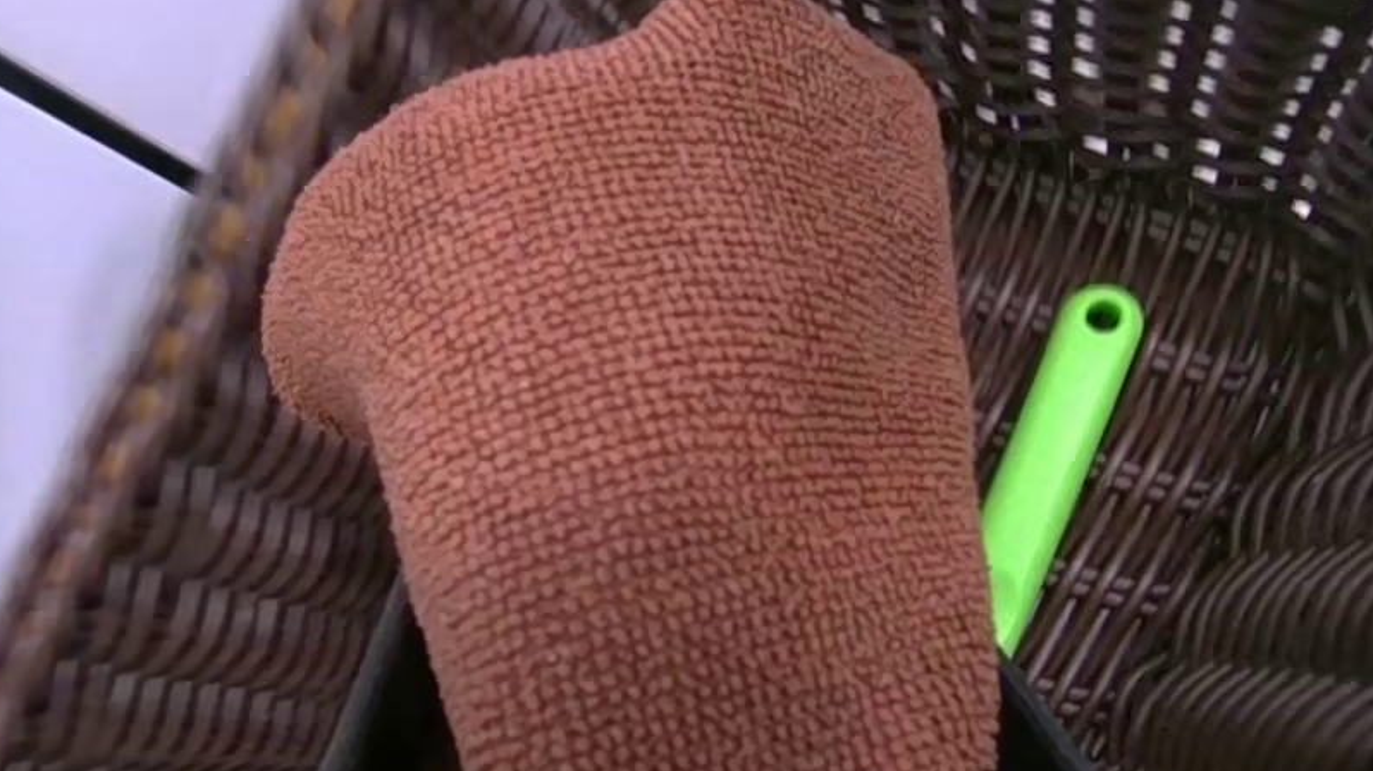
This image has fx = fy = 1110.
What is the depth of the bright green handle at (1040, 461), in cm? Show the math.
True size ≈ 1.5 cm
Edges: (1005, 448), (1085, 479)
Apparent size = sqrt((1085 - 1005)^2 + (479 - 448)^2) = 86 px
Depth = focal length * true size / apparent size = 1110 * 1.5 / 86 = 19.4 cm
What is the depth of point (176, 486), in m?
0.187
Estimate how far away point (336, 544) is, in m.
0.220
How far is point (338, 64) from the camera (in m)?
0.174
